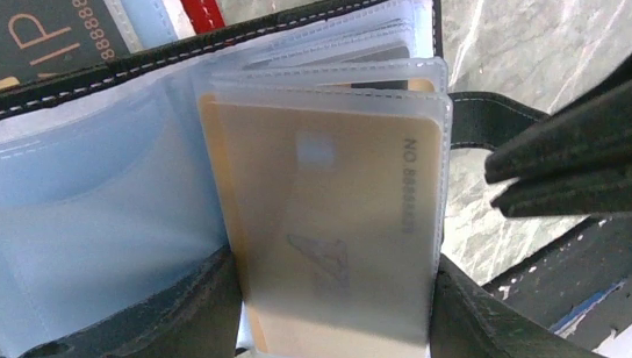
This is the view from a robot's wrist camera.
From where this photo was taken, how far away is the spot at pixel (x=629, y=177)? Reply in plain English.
Estimated at 0.072 m.
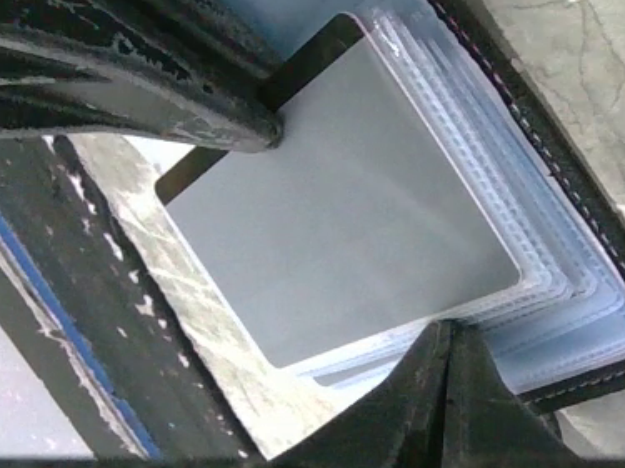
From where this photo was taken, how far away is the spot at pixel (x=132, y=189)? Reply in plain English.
Estimated at 0.218 m.
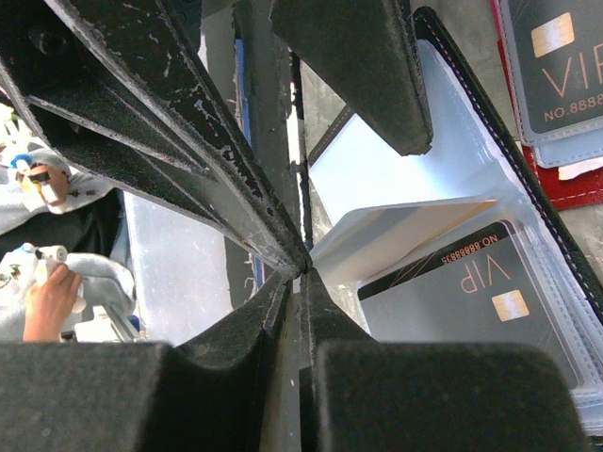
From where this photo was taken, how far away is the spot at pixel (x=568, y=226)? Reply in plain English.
Estimated at 0.124 m.
